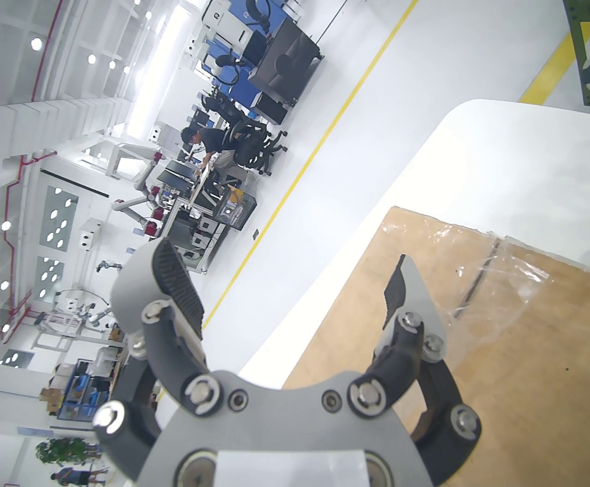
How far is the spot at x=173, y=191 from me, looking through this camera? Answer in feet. 10
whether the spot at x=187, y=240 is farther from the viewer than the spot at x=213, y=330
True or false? true
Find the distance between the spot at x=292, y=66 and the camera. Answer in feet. 9
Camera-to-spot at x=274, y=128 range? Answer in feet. 11
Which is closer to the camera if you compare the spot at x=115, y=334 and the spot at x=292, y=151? spot at x=292, y=151
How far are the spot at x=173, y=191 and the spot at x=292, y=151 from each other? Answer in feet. 6
